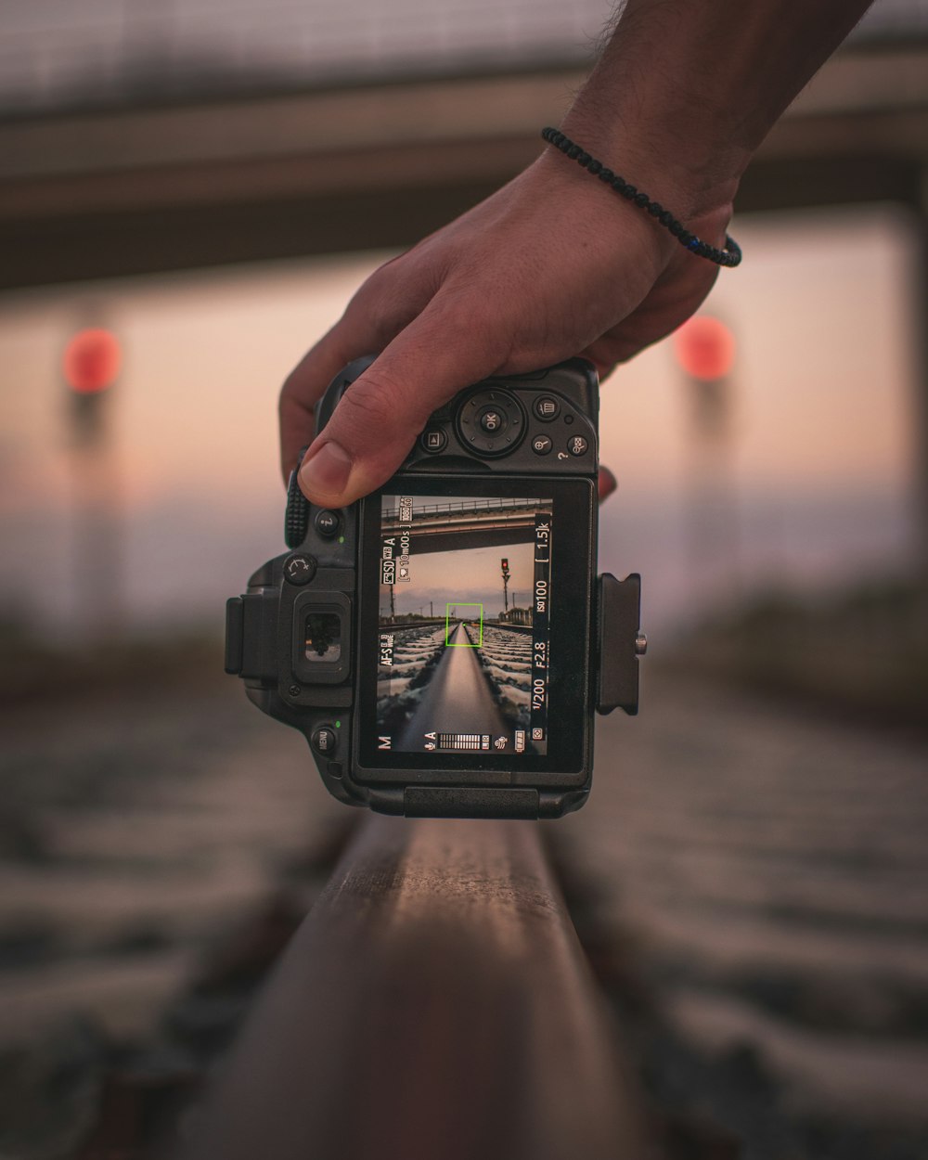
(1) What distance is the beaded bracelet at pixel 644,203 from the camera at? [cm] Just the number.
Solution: 39.9
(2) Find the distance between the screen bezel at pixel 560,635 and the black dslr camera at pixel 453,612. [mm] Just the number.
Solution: 32
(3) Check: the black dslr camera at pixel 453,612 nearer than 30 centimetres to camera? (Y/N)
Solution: N
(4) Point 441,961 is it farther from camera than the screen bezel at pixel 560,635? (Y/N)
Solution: N
